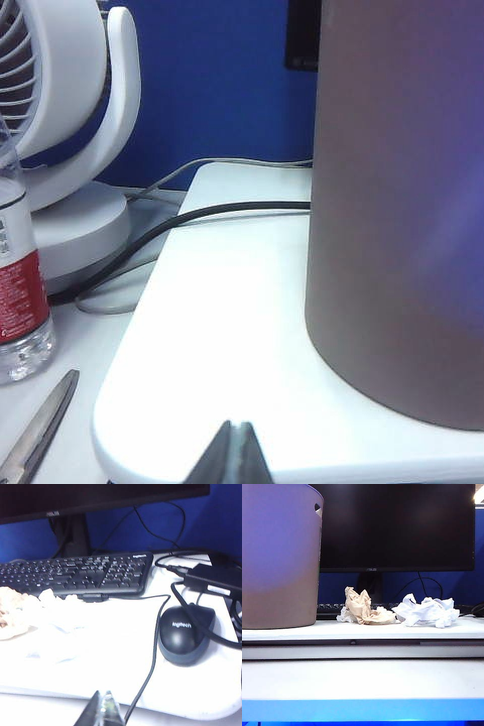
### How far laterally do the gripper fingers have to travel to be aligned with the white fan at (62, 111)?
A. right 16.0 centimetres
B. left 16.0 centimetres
B. left 16.0 centimetres

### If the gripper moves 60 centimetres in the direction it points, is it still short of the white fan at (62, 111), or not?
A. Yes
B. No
B. No

